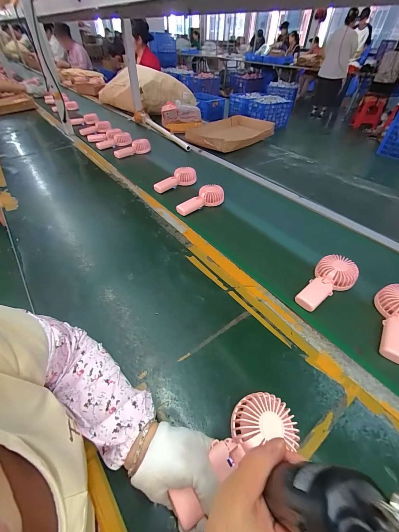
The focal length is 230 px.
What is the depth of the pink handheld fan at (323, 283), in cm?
53.6
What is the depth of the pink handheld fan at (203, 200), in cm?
79.8
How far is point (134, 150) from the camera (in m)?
1.11
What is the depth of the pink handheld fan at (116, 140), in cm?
119.1
